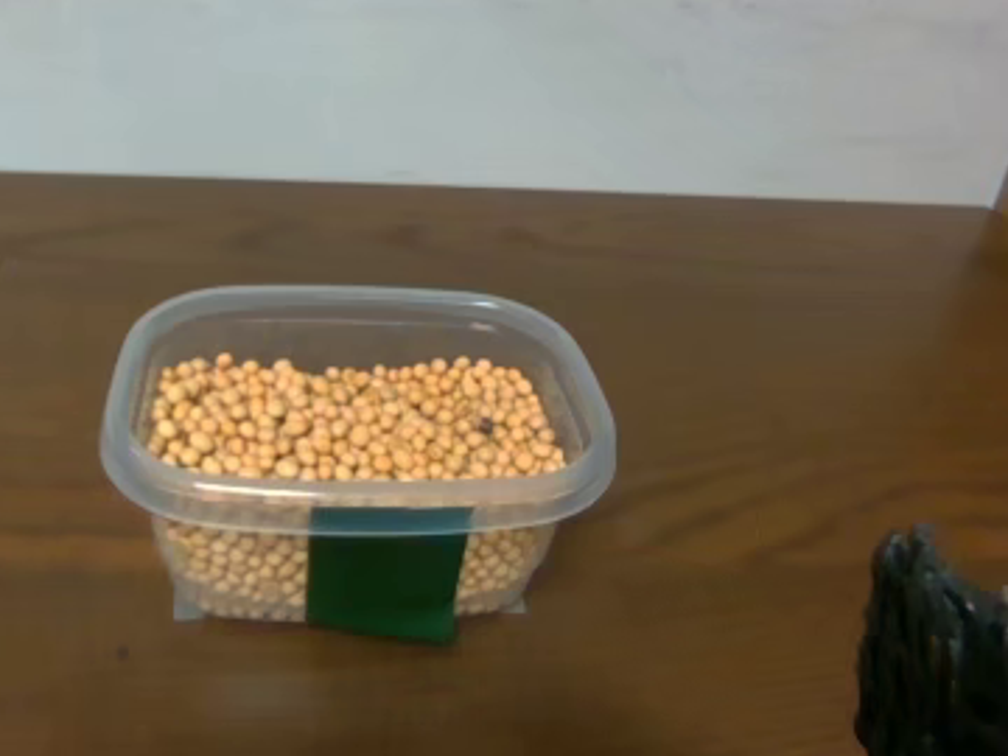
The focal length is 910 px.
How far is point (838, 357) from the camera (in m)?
0.470
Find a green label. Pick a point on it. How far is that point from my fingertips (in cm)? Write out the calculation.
Where the fingertips would meet: at (386, 662), depth ≈ 9.5 cm
Green label: at (382, 575), depth ≈ 26.9 cm
Forward = object depth − fingertip depth = 26.9 − 9.5 = 17.4 cm
Right of the fingertips ≈ -0.2 cm
Down from the fingertips ≈ 3.8 cm
Total distance = √(forward² + right² + down²) = √(17.4² + (-0.2)² + 3.8²) = 17.8 cm
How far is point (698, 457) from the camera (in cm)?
38.9
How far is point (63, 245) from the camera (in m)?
0.508
